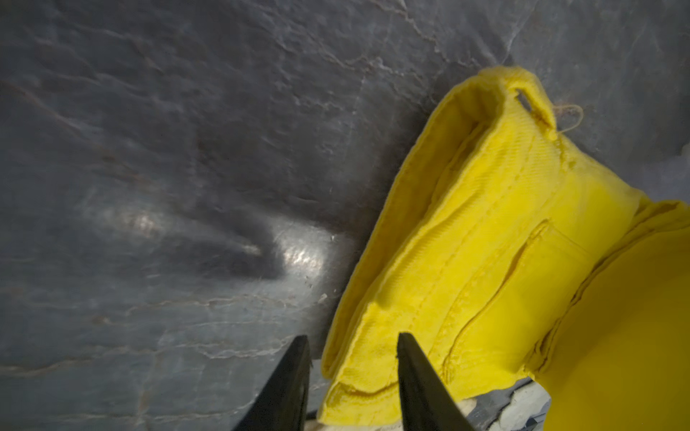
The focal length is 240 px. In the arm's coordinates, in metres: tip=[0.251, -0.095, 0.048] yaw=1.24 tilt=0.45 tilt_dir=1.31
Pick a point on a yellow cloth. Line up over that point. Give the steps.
Yellow cloth: at (504, 214)
Going straight down, the gripper lands at: (317, 291)
Error right in the image ≈ 0.077 m
Error up in the image ≈ 0.039 m
Image right, in the arm's axes = (cos(yaw), sin(yaw)) = (cos(1.24), sin(1.24)) = (0.325, 0.946)
Image up, in the arm's axes = (-sin(yaw), cos(yaw)) = (-0.946, 0.325)
Move = error right × image right + error up × image up = 0.077 × (0.325, 0.946) + 0.039 × (-0.946, 0.325) = (-0.012, 0.086) m
Target = tip + move = (0.251, -0.095) + (-0.012, 0.086) = (0.239, -0.009) m
Length of the move = √((-0.012)² + 0.086²) = 0.087 m
Already lined up (within 0.02 m)? 0.087 ≥ 0.02, so no
